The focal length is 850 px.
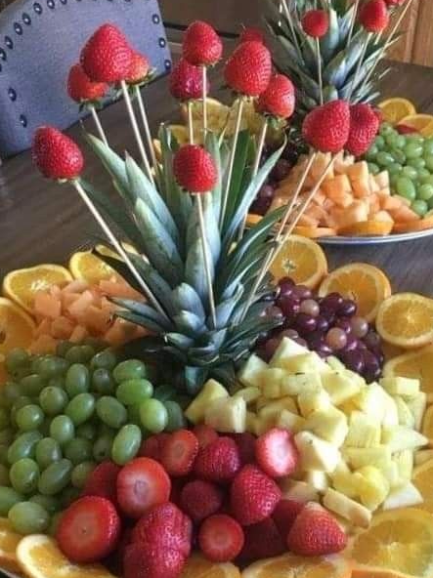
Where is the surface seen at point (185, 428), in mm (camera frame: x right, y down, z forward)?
(-31, 140, 855)

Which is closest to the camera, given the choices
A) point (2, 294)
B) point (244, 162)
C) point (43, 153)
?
point (43, 153)

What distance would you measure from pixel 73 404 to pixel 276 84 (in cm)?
38

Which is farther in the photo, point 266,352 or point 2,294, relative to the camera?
point 2,294

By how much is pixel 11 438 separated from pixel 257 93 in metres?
0.43

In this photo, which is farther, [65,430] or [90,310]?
[90,310]

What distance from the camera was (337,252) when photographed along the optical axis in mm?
1299

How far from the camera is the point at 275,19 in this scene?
1592 millimetres

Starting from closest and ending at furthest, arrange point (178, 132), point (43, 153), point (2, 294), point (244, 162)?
1. point (43, 153)
2. point (244, 162)
3. point (2, 294)
4. point (178, 132)

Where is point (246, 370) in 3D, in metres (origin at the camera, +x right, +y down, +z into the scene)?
(0.03, 0.09, 0.89)

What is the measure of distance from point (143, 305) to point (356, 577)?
13.4 inches

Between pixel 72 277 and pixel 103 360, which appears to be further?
pixel 72 277

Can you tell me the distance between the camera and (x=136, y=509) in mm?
755

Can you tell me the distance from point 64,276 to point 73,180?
39cm

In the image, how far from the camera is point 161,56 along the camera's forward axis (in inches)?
81.3

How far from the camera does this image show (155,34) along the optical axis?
2.04 m

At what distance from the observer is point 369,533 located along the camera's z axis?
30.3 inches

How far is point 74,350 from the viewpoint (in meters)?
0.92

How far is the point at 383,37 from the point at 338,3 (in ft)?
0.39

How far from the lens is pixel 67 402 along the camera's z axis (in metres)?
0.85

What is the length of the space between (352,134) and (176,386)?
12.7 inches

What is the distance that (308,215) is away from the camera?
1.32 meters

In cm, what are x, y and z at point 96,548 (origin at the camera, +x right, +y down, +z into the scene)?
(-10, 22, 74)
